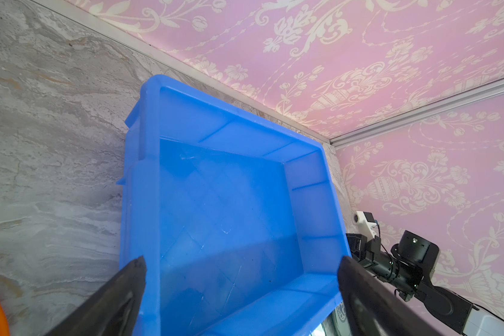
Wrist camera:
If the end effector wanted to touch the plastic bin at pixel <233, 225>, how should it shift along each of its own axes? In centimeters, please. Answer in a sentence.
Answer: In the end effector's frame, the offset from the fingertips to the plastic bin at pixel <233, 225> is 1.1 cm left, 14.0 cm down and 16.5 cm forward.
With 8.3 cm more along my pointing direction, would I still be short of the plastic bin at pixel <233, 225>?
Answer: Yes
